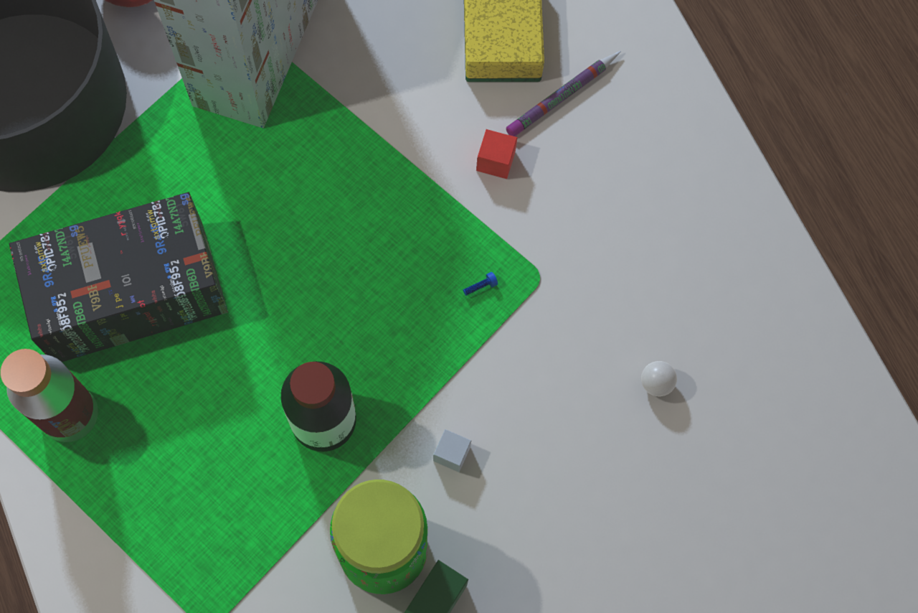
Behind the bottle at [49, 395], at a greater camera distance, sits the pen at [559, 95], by 18.2 cm.
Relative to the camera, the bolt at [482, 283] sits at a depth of 100.5 cm.
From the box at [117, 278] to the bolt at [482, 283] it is 27.7 cm.
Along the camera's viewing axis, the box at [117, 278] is 94.0 cm out.
